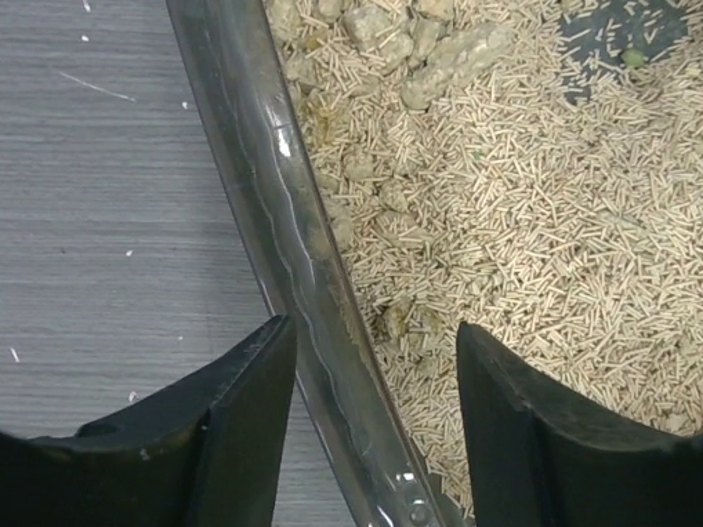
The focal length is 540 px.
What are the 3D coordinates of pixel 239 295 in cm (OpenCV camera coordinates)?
(-5.1, 1.5, 24.8)

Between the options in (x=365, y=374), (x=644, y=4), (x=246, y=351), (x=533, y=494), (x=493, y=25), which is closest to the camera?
(x=533, y=494)

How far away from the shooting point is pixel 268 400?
0.370ft

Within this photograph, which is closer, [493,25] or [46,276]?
[493,25]

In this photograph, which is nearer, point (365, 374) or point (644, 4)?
point (365, 374)

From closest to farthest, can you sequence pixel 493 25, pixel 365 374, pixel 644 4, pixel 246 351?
1. pixel 246 351
2. pixel 365 374
3. pixel 493 25
4. pixel 644 4

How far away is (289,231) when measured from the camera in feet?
0.529

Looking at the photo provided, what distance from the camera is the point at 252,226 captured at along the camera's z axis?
0.597ft

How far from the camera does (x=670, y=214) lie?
227 millimetres

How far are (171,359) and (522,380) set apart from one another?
0.190m

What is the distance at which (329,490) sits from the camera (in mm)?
244

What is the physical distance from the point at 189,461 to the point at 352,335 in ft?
0.308

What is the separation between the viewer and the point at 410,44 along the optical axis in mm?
217

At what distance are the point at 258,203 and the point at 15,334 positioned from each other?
0.150m

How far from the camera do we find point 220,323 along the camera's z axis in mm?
248

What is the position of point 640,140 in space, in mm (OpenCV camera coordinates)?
(127, -55, 230)

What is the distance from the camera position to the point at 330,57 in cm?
22.2

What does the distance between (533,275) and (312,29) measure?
5.42 inches

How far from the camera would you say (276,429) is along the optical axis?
0.123 metres

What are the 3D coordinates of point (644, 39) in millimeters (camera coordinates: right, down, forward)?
(135, -104, 241)

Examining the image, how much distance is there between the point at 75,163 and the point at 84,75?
41 mm

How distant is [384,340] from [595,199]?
0.109 meters

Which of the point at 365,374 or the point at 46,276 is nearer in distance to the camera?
the point at 365,374
